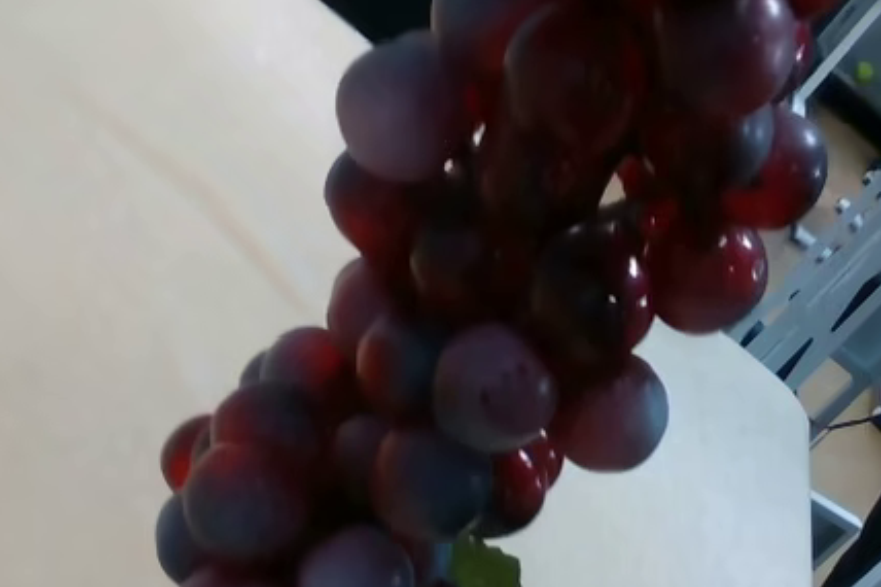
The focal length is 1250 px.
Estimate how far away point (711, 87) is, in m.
0.15
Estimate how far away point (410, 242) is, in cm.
17.6
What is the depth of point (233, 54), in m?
0.59
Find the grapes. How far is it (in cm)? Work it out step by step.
Position in the image: (486, 398)
Edge pixels: (444, 348), (534, 438)
Apparent size = √((534 − 444)² + (438 − 348)²) = 127 px
Physical size ≈ 1.7 cm
Distance = focal length × physical size / apparent size = 1250 × 1.7 / 127 = 16.7 cm
